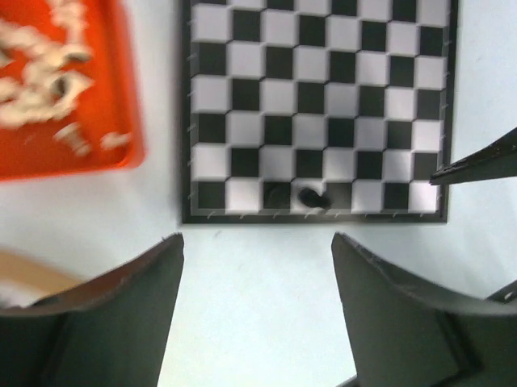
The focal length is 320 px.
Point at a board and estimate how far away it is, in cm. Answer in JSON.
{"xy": [324, 96], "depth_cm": 34.4}
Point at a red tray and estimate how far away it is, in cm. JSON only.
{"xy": [31, 153], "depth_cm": 32.3}
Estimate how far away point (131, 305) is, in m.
0.092
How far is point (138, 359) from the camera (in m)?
0.096
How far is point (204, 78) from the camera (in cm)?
32.6
